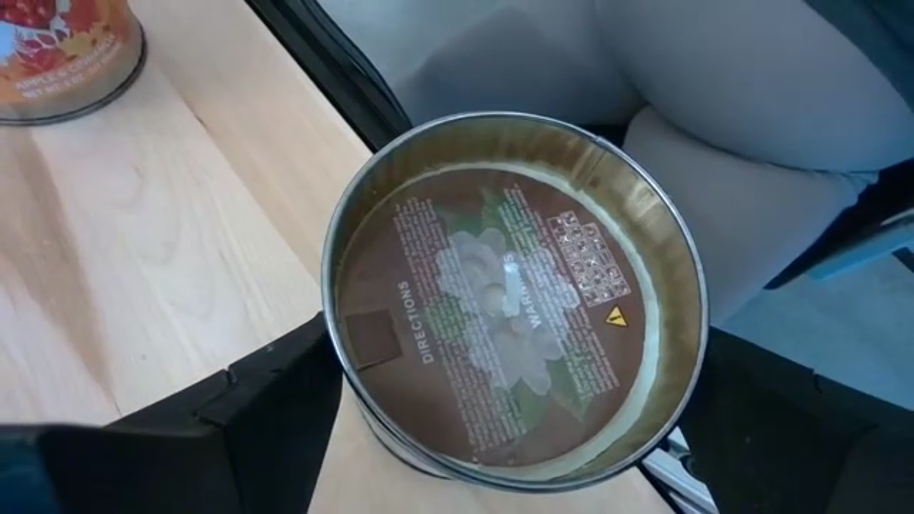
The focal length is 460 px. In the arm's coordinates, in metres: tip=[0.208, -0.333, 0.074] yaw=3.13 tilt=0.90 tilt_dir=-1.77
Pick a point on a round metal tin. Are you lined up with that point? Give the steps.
Round metal tin: at (516, 299)
Spot straight below the gripper: (503, 342)
Error right in the image ~ -0.002 m
Error up in the image ~ 0.004 m
Image right, in the arm's axes = (cos(yaw), sin(yaw)) = (cos(3.13), sin(3.13)) = (-1.000, 0.012)
Image up, in the arm's axes = (-sin(yaw), cos(yaw)) = (-0.012, -1.000)
Move = error right * image right + error up * image up = -0.002 * (-1.000, 0.012) + 0.004 * (-0.012, -1.000) = (0.002, -0.004) m
Goal = tip + move = (0.208, -0.333) + (0.002, -0.004) = (0.210, -0.337) m
Length of the move = sqrt(0.002**2 + (-0.004)**2) = 0.004 m
Lined up (within 0.02 m)? 0.004 < 0.02, so yes
